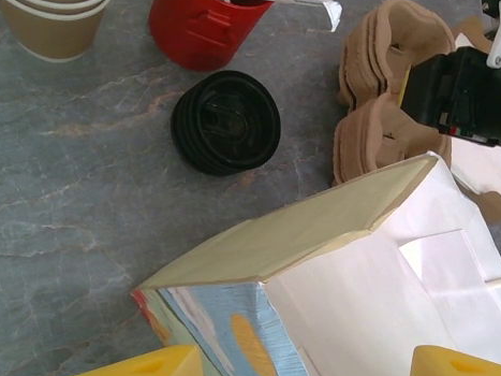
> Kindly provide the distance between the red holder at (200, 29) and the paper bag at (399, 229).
About 25.2 cm
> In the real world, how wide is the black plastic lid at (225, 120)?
About 9.9 cm
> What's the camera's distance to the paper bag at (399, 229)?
About 22.9 cm
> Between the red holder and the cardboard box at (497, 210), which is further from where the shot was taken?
The cardboard box
